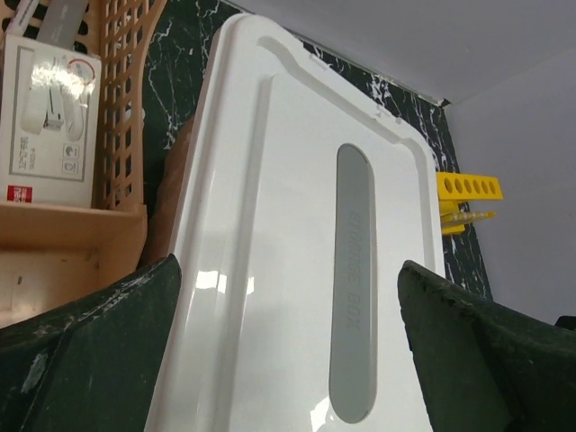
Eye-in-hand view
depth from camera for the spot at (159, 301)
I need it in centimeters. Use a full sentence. The photo places the spot at (159, 301) at a depth of 12.9 cm.
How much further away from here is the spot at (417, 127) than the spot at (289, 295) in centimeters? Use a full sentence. The depth offset of the spot at (417, 127) relative to the spot at (289, 295) is 50.6 cm.
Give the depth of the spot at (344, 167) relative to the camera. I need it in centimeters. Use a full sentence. In this image, the depth of the spot at (344, 167) is roughly 27.2 cm.
